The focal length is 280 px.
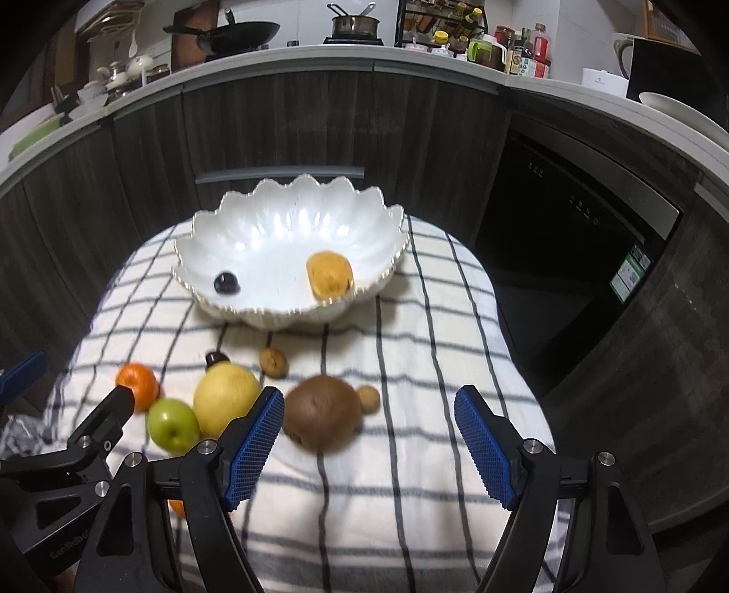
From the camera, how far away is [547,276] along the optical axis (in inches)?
20.15

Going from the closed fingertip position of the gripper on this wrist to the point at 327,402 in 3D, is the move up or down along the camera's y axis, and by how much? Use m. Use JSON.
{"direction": "down", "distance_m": 0.026}

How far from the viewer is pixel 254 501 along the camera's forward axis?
167 millimetres

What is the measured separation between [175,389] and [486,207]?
0.918 m

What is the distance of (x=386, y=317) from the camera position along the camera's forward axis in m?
0.308

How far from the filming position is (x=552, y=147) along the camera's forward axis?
0.429 meters

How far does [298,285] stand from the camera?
322 mm

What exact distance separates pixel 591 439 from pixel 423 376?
36.0cm

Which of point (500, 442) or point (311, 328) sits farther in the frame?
point (311, 328)

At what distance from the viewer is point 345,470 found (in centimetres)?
19.6

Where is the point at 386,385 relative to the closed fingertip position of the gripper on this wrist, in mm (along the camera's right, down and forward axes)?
(15, 30, 123)

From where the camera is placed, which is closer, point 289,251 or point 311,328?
point 311,328

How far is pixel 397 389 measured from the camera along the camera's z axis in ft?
0.816

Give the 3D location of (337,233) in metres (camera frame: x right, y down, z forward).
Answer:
(-0.047, -0.117, 0.398)

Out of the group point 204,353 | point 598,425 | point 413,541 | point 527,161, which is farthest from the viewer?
point 527,161

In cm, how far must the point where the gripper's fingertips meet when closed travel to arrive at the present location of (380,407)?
11.7

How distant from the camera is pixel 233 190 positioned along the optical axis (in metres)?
0.798

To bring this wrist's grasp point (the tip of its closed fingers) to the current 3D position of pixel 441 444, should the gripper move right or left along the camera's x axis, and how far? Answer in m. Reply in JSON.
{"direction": "right", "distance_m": 0.060}

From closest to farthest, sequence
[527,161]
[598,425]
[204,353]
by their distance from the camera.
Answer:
[204,353] < [598,425] < [527,161]

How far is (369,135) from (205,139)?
52.0cm

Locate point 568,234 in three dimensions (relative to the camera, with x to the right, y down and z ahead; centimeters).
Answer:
(38.5, -15.3, 42.8)

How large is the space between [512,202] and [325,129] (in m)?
0.558

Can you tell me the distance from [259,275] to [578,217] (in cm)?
54.4

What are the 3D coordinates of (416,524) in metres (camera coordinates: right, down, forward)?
(0.036, 0.159, 0.167)

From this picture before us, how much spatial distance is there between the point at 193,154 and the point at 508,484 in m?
1.042

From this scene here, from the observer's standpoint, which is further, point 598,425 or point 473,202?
point 473,202

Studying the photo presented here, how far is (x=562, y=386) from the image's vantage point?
0.437 metres
